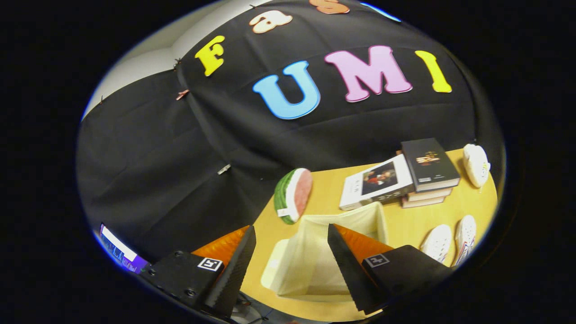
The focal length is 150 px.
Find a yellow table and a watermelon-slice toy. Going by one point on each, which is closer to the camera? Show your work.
Yellow table: pixel (405, 220), depth ≈ 33.7 cm
Watermelon-slice toy: pixel (293, 194), depth ≈ 58.7 cm
Comparison: 33.7 < 58.7
Closer: yellow table
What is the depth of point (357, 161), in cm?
78.0
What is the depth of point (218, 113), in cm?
84.3
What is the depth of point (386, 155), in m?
0.691
